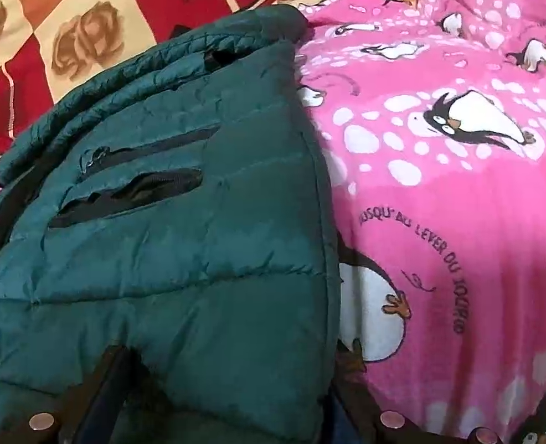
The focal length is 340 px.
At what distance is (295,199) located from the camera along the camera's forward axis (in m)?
0.118

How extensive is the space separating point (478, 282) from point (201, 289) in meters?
0.094

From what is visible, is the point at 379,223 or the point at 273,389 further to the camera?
the point at 379,223

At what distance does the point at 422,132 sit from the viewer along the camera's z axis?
0.145 meters

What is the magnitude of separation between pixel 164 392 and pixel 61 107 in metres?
0.345

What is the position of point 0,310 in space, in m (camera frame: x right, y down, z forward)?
(-0.150, 0.046, 0.141)

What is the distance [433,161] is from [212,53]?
22.2 cm

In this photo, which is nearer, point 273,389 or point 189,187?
point 273,389

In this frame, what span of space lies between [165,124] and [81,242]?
10.0 cm

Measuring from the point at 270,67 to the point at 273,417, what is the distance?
213mm

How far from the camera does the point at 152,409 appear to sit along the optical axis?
0.089 meters

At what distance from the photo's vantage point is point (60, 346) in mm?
114

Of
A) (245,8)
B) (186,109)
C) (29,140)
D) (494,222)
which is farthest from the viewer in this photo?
(245,8)

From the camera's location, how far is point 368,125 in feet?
0.529

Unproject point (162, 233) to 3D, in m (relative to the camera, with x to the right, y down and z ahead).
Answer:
(-0.042, 0.004, 0.127)

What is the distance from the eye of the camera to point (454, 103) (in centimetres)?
15.1

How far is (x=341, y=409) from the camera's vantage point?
76 millimetres

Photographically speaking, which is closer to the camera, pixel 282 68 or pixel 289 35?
pixel 282 68

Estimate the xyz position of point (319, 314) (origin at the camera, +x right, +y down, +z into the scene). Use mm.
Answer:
(14, 26, 94)

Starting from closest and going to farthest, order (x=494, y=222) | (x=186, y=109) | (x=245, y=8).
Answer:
(x=494, y=222), (x=186, y=109), (x=245, y=8)

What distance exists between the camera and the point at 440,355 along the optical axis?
9.3cm

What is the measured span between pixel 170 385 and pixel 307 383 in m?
0.042

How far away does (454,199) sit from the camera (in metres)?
0.117
